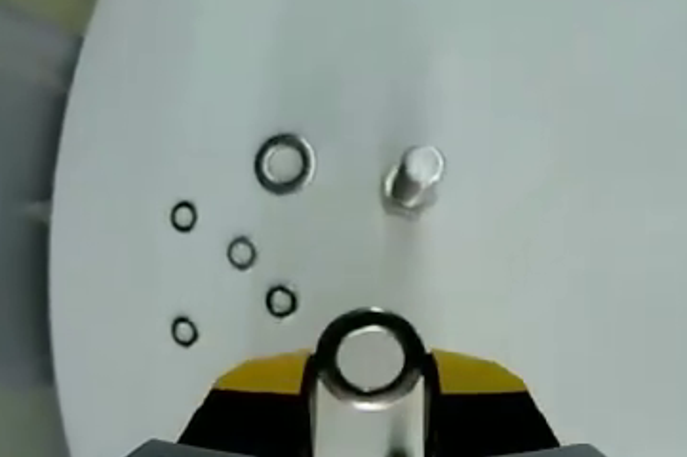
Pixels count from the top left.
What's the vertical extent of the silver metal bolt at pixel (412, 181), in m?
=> approx. 0.066 m
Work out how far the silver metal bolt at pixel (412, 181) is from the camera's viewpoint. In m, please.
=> approx. 0.165 m
